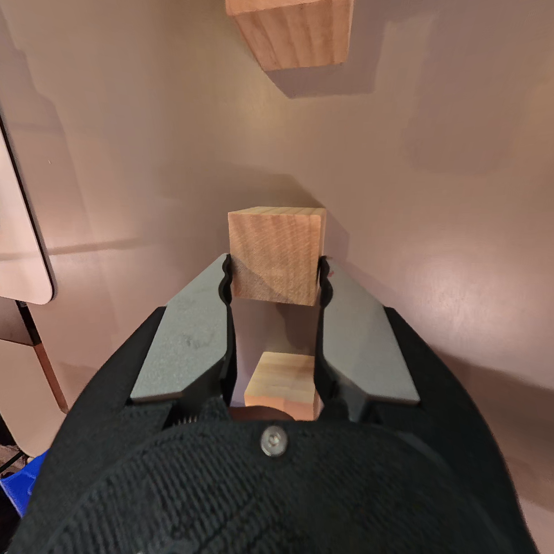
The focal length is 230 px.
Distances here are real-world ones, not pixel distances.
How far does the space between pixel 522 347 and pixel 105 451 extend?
0.23 metres

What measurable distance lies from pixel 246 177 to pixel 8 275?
1.007ft

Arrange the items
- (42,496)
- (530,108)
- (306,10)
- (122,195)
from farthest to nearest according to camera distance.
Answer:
1. (122,195)
2. (530,108)
3. (306,10)
4. (42,496)

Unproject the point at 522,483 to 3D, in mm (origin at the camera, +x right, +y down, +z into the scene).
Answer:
(205, 173, 195)

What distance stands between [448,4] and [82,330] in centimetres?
39.8

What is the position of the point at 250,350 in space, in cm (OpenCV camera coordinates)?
(-2.5, 6.9, 22.1)

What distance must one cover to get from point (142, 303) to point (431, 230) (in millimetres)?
256

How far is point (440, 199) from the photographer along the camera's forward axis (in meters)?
0.14

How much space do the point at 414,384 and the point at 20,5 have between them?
32.8 cm

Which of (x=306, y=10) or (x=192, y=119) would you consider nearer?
(x=306, y=10)

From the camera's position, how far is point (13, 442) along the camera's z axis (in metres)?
1.86

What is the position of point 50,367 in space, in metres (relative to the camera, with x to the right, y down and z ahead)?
(-0.307, 0.123, 0.317)

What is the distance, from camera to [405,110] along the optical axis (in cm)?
13.3

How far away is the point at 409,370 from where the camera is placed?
0.07m

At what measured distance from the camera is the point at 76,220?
21.9 centimetres

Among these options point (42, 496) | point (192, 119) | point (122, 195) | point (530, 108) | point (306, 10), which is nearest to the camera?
point (42, 496)

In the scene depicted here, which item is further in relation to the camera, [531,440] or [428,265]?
[531,440]

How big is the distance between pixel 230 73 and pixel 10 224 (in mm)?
267

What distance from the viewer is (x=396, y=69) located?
12.8 centimetres

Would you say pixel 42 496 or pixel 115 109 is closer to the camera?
pixel 42 496

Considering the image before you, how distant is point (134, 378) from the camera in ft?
0.22

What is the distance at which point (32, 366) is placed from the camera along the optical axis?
326 mm

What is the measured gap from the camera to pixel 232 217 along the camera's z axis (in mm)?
126
